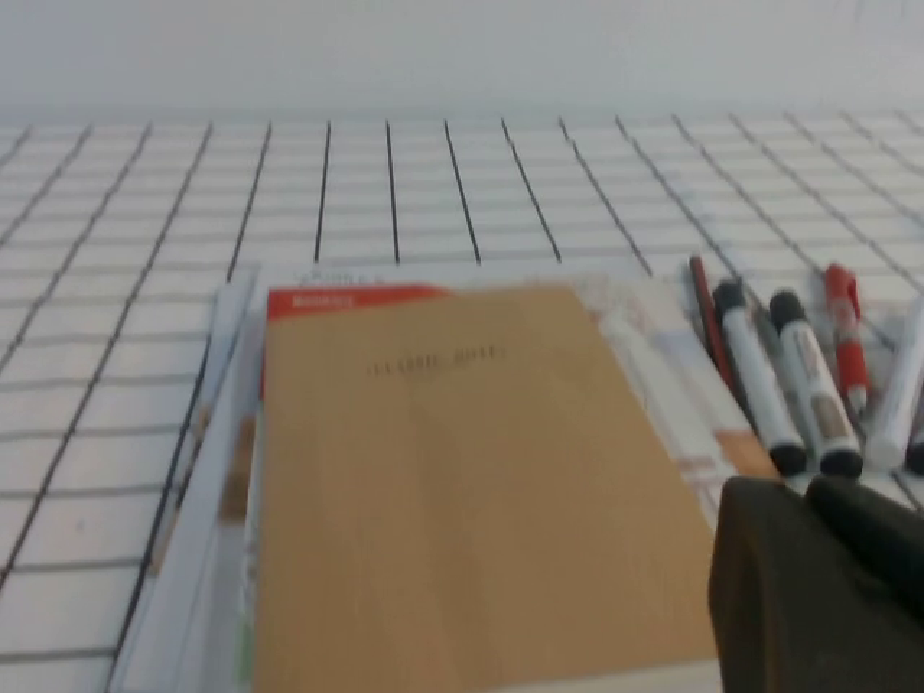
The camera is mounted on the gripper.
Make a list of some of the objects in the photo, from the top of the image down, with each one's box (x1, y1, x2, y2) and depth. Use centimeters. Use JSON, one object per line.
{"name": "red pencil", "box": [689, 256, 736, 396], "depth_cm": 43.1}
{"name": "red marker", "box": [824, 264, 869, 414], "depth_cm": 45.3}
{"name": "brown cardboard notebook", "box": [254, 287, 715, 693], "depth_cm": 29.2}

